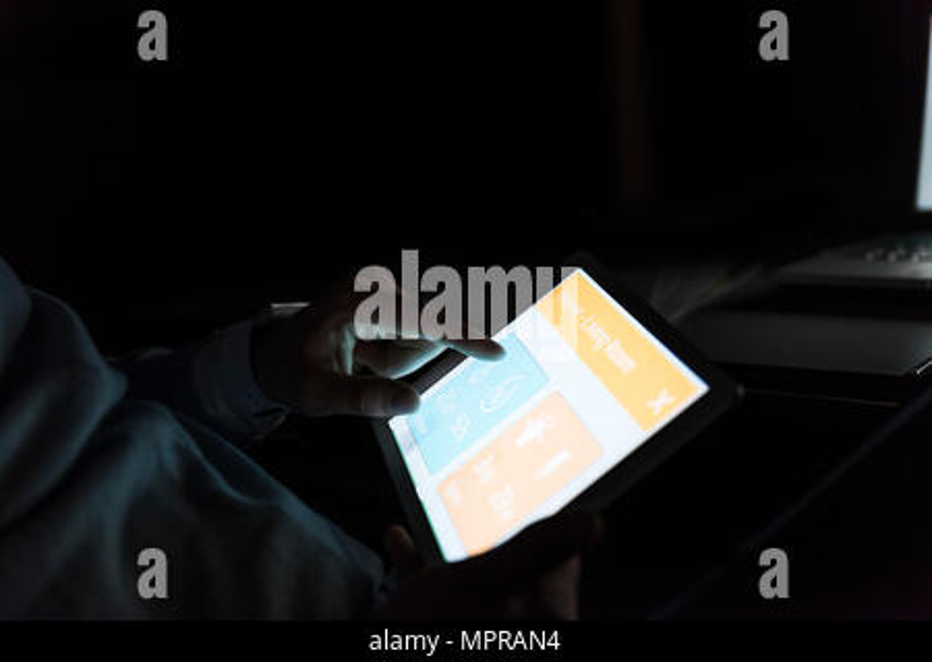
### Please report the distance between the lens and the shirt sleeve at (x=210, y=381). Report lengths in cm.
86.4

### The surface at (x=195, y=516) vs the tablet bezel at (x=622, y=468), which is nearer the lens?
tablet bezel at (x=622, y=468)

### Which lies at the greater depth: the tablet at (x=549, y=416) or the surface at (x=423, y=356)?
surface at (x=423, y=356)

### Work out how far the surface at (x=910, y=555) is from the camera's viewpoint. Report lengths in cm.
60.1

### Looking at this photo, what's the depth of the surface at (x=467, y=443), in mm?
744

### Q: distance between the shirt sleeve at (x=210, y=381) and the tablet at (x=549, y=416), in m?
0.306

